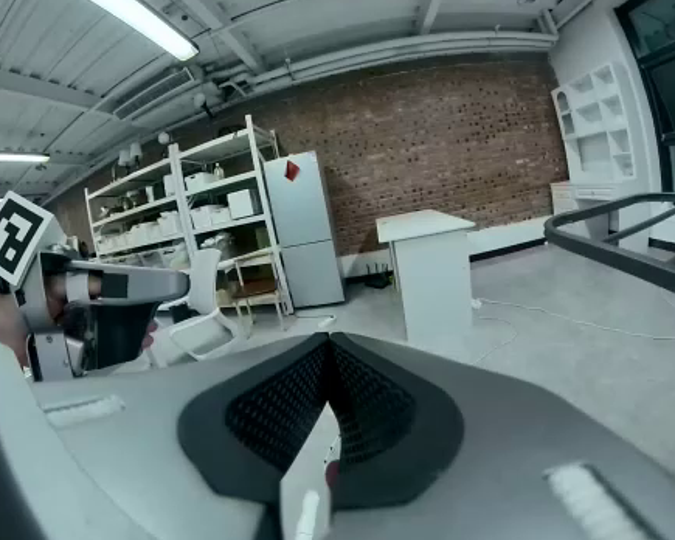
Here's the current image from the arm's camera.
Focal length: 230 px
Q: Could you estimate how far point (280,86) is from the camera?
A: About 6.6 feet.
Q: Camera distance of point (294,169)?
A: About 6.3 feet.
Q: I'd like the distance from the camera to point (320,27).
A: About 5.1 feet.
